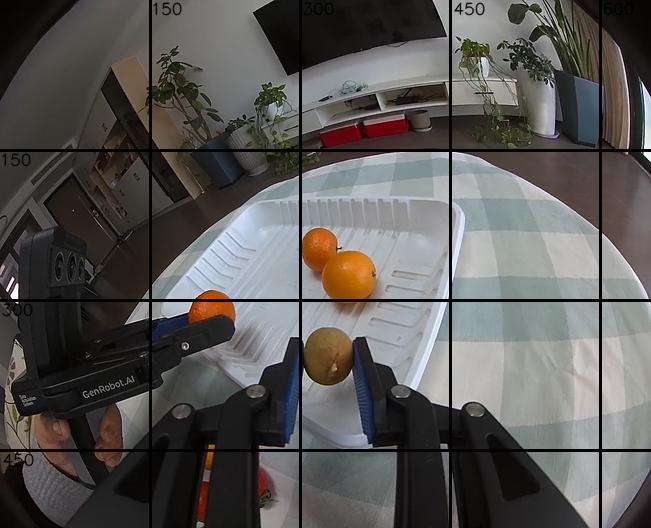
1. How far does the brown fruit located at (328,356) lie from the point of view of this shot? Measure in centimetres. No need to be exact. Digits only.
11
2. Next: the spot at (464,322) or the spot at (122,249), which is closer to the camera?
spot at (464,322)
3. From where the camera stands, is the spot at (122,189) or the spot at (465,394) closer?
spot at (465,394)
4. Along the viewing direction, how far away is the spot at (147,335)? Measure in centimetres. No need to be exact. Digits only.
16
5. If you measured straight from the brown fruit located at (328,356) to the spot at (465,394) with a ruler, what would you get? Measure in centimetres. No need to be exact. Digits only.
9
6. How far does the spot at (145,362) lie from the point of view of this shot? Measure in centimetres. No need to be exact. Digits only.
10
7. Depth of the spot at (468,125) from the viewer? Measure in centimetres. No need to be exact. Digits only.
139
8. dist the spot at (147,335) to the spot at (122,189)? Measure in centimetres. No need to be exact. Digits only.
454
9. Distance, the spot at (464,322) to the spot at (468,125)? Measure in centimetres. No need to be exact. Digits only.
201
